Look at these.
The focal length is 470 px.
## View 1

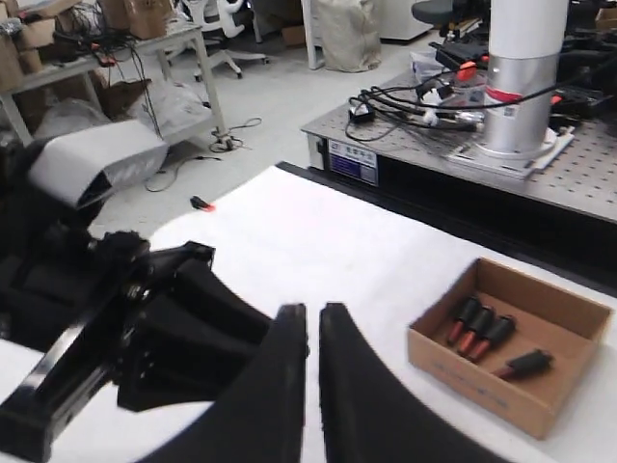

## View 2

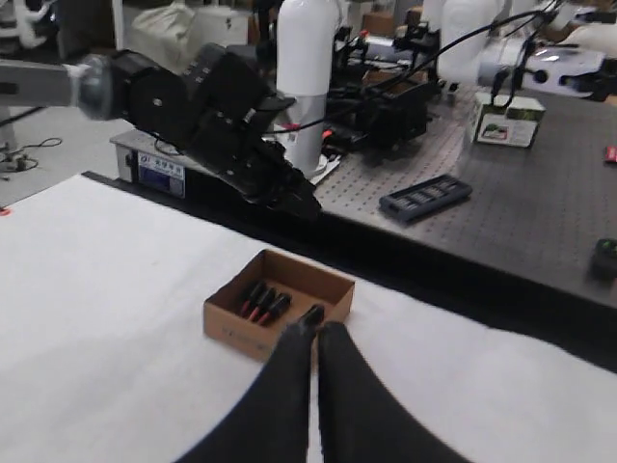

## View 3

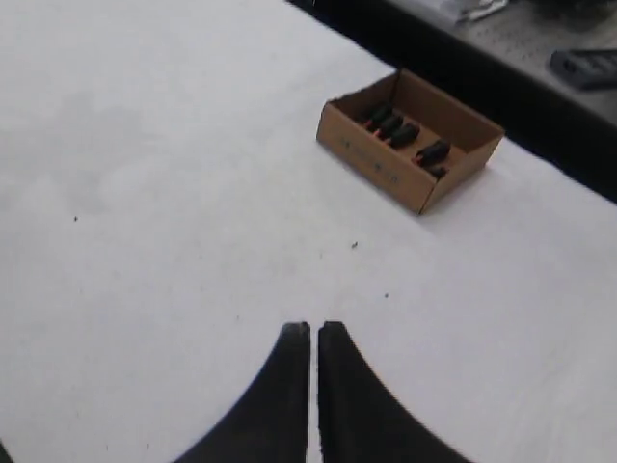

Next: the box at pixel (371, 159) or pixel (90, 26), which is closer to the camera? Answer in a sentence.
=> That would be the box at pixel (371, 159).
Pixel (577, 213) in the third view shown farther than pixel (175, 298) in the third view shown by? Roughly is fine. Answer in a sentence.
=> Pixel (577, 213) in the third view shown is farther by 15 cm.
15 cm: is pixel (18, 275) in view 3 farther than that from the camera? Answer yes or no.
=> yes
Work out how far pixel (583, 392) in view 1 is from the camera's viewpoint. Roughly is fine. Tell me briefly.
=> Depth: 48 cm.
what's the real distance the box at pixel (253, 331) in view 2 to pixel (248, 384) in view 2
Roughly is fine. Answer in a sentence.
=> It's about 6 cm.
